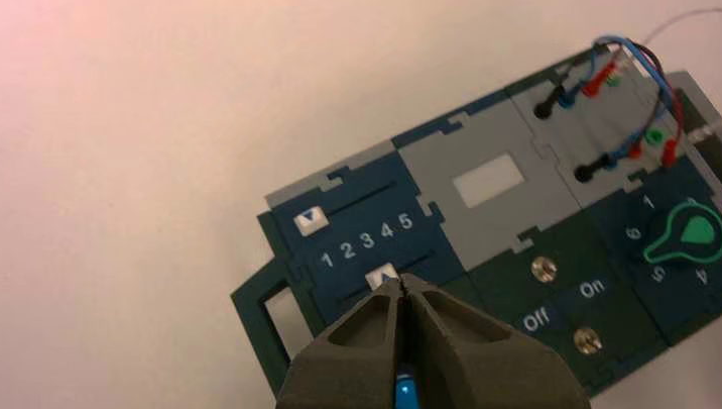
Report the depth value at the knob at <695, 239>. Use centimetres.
28.3 cm
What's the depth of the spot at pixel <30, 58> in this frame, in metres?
0.423 m
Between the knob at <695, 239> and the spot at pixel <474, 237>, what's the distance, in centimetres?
14.6 cm
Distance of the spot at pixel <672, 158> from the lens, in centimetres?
29.7 cm
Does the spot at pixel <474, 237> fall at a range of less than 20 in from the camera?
yes
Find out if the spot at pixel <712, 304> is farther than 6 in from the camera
yes
